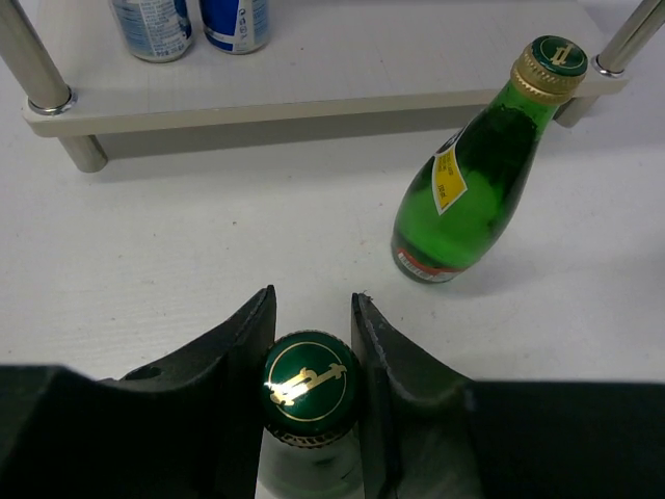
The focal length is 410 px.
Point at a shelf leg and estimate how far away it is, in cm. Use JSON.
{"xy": [28, 61], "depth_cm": 24.4}
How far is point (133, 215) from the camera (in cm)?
31.7
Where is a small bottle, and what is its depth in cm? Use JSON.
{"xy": [303, 368], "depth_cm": 9.8}
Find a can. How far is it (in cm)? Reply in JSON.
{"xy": [156, 26], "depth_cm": 28.2}
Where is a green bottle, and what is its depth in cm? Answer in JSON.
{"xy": [460, 202], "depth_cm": 22.7}
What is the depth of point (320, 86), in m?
0.314
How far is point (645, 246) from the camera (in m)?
0.360
